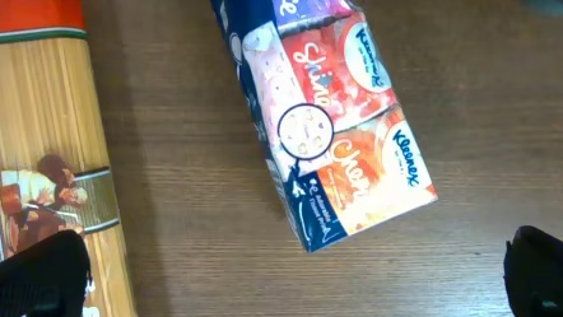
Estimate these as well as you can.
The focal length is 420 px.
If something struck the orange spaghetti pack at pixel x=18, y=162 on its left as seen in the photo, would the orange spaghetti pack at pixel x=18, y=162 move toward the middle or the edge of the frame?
the middle
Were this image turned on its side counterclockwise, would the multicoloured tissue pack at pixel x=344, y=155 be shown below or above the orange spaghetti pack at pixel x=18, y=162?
above
